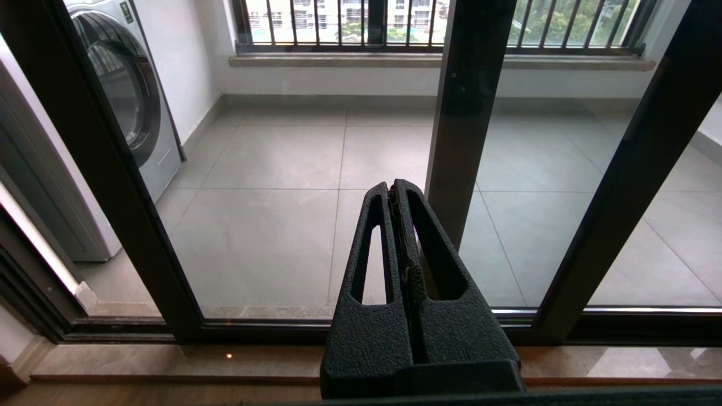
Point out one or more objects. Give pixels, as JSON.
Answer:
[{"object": "floor track", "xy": [282, 332]}]

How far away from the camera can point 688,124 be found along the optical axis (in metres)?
0.374
